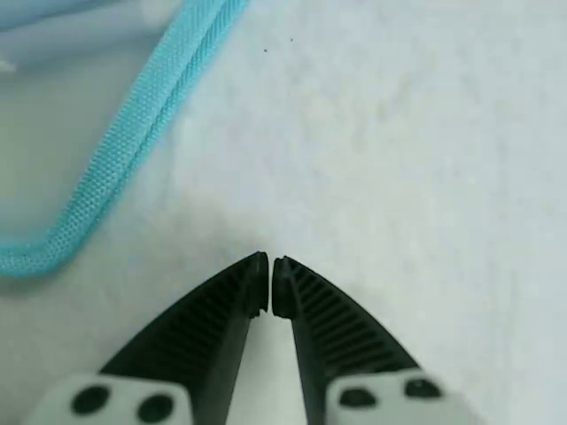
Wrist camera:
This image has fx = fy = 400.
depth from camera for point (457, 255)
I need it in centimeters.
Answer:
16.5cm
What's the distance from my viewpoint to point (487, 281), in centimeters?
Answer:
16.4cm
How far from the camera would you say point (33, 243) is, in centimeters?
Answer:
15.5cm
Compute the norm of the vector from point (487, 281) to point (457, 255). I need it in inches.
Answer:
0.6in
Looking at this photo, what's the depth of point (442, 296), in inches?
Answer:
6.4in
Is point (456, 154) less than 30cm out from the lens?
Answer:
yes
